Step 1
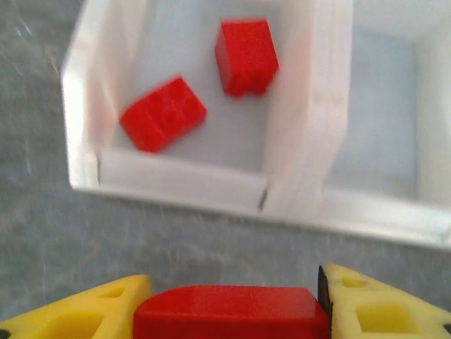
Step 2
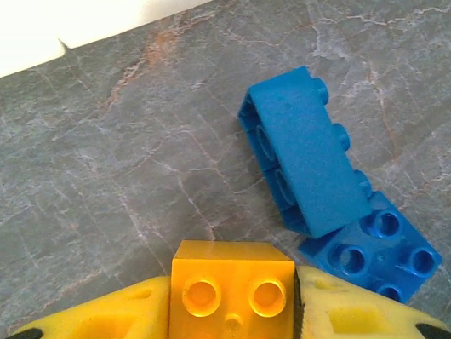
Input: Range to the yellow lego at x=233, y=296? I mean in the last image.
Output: 0.084 m
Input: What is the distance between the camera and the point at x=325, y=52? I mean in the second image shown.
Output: 0.132 m
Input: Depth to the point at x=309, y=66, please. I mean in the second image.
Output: 0.132 m
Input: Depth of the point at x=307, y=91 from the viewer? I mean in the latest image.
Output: 0.098 m
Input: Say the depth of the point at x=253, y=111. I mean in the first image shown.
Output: 0.237 m
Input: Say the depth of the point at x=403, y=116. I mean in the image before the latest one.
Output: 0.260 m
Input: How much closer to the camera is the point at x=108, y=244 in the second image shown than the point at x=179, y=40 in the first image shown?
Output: 0.119 m
